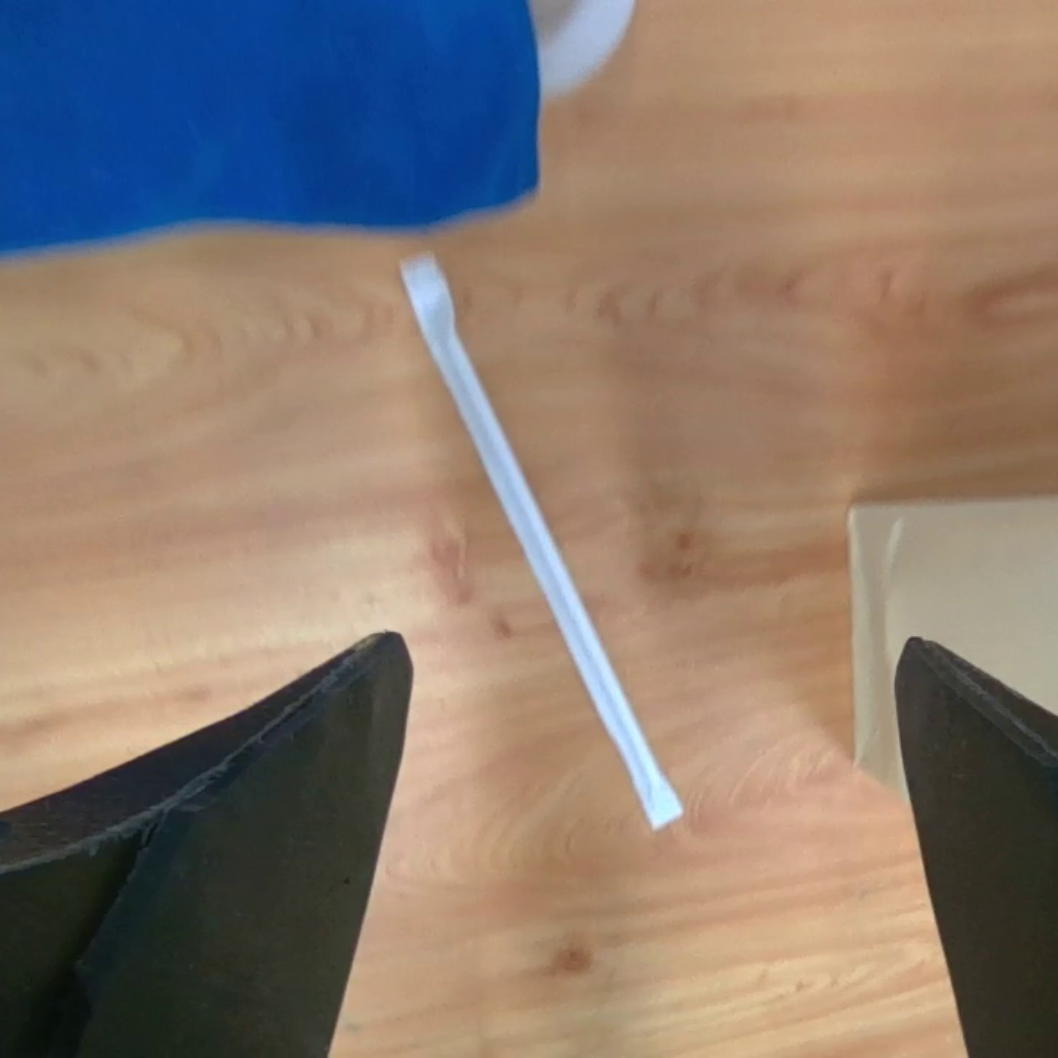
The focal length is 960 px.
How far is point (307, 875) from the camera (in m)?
0.104
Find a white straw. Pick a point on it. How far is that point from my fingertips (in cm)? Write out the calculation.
Where the fingertips would meet: at (652, 659), depth ≈ 14.9 cm
White straw: at (431, 303), depth ≈ 35.4 cm
Forward = object depth - fingertip depth = 35.4 - 14.9 = 20.5 cm
Right of the fingertips ≈ -8.3 cm
Down from the fingertips ≈ -10.6 cm
Total distance = √(forward² + right² + down²) = √(20.5² + (-8.3)² + (-10.6)²) = 24.5 cm
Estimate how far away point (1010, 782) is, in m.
0.099
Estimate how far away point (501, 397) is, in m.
0.363
